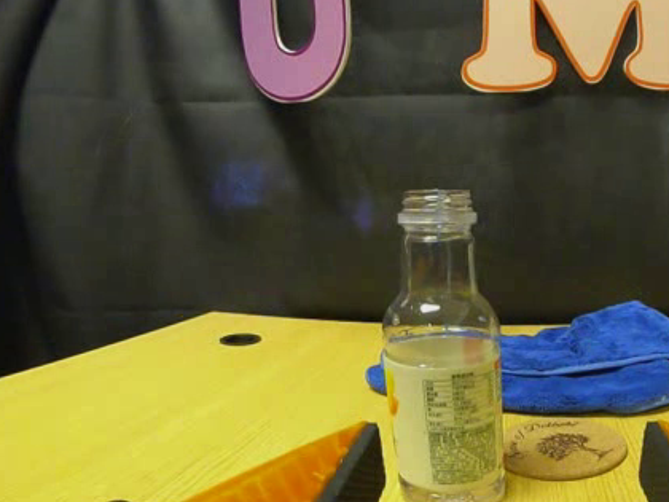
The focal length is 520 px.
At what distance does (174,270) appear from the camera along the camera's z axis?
84.4 centimetres

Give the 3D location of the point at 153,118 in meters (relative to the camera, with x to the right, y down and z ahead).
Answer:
(-0.327, -0.240, 0.820)

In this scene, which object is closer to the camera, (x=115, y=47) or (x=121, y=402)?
(x=121, y=402)

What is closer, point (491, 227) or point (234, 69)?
point (491, 227)

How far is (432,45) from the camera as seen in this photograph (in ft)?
2.059

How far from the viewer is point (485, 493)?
25.5cm

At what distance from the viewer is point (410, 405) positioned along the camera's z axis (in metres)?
0.250

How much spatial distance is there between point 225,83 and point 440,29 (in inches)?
13.97

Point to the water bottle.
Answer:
(443, 364)

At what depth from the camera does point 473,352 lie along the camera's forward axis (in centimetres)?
23.9

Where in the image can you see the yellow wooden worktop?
(51, 427)

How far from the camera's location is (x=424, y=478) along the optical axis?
0.257 m

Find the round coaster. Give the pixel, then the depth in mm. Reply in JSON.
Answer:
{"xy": [567, 448], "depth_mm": 307}

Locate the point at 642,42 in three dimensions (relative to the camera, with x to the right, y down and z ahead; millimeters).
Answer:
(368, -301, 499)

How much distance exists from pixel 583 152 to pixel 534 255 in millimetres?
168

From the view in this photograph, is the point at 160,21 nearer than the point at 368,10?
No

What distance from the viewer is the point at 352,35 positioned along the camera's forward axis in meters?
0.667

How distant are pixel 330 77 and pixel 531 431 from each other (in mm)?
565

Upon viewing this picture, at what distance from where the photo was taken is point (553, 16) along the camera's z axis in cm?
53.6

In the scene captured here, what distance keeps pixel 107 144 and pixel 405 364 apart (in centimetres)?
76.9
